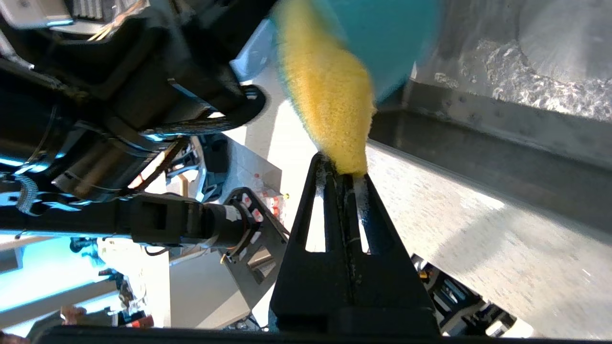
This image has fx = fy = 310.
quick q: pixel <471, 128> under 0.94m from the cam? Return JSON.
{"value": true}
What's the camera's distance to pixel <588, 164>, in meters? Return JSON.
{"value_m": 0.387}
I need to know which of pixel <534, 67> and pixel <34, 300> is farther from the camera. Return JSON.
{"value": "pixel <34, 300>"}
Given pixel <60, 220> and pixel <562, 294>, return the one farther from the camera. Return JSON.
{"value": "pixel <60, 220>"}
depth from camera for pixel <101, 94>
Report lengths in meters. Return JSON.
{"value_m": 0.200}
